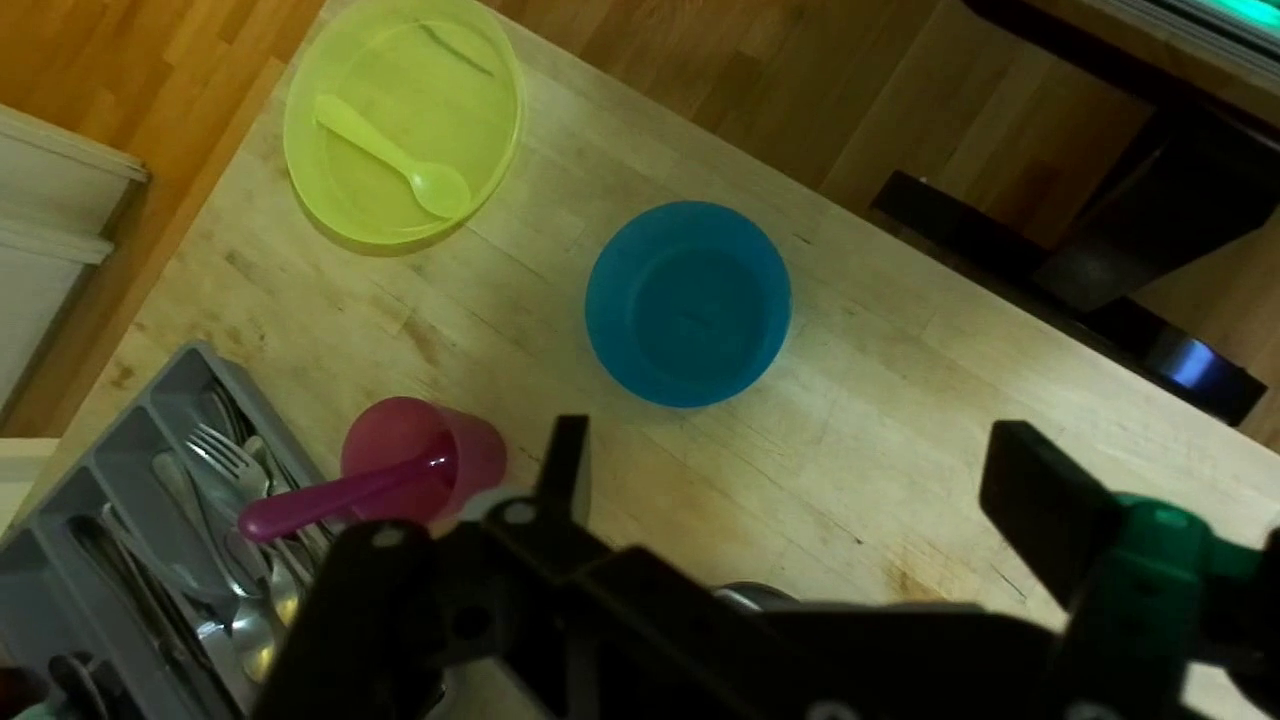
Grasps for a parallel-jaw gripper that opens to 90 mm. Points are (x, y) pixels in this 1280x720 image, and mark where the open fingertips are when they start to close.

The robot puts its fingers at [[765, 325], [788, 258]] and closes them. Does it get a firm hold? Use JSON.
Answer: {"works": false, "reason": "slips"}

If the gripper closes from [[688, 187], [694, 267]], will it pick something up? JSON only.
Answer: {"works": true}

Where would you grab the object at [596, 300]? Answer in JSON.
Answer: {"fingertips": [[728, 266], [766, 219]]}

